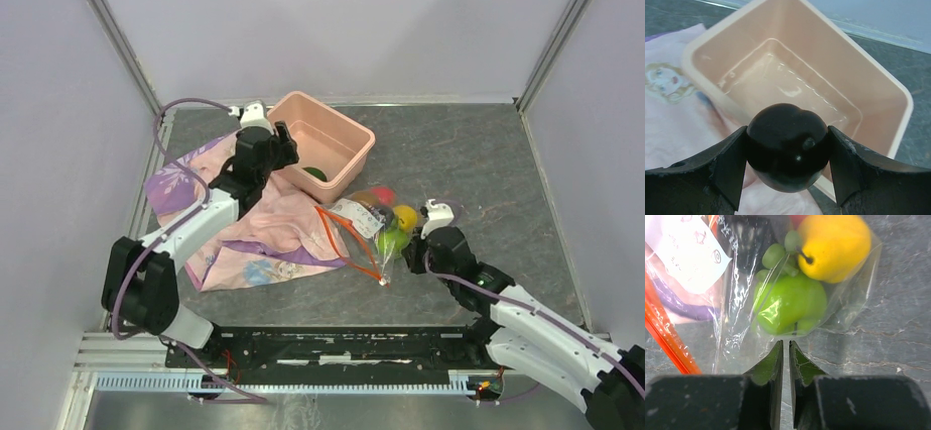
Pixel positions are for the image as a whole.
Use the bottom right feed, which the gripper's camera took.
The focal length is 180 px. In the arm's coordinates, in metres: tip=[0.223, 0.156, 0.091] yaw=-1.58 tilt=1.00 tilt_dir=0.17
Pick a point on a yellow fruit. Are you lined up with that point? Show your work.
Yellow fruit: at (835, 244)
Where the gripper would land if lowered vertically: (803, 341)
Offset right in the picture ≈ 0.043 m
Offset up in the picture ≈ 0.082 m
Picture right, in the arm's axes = (cos(yaw), sin(yaw)) = (cos(-1.58), sin(-1.58)) = (-0.009, -1.000)
Picture up, in the arm's axes = (-sin(yaw), cos(yaw)) = (1.000, -0.009)
Move = offset right * picture right + offset up * picture up = 0.043 * (-0.009, -1.000) + 0.082 * (1.000, -0.009) = (0.082, -0.044) m
Goal = tip + move = (0.223, 0.156) + (0.082, -0.044) = (0.305, 0.112) m
Length of the move = sqrt(0.082^2 + (-0.044)^2) = 0.093 m
Lined up (within 0.02 m)? 0.093 >= 0.02, so no
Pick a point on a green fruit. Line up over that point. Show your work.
Green fruit: at (790, 304)
Where the gripper would land if lowered vertically: (803, 341)
Offset right in the picture ≈ 0.005 m, ignoring height (the point only appears left of the landing spot because of the viewpoint)
Offset up in the picture ≈ 0.032 m
Picture right, in the arm's axes = (cos(yaw), sin(yaw)) = (cos(-1.58), sin(-1.58)) = (-0.009, -1.000)
Picture up, in the arm's axes = (-sin(yaw), cos(yaw)) = (1.000, -0.009)
Move = offset right * picture right + offset up * picture up = 0.005 * (-0.009, -1.000) + 0.032 * (1.000, -0.009) = (0.032, -0.005) m
Goal = tip + move = (0.223, 0.156) + (0.032, -0.005) = (0.255, 0.151) m
Length of the move = sqrt(0.032^2 + (-0.005)^2) = 0.032 m
Lined up already (within 0.02 m)? 0.032 >= 0.02, so no
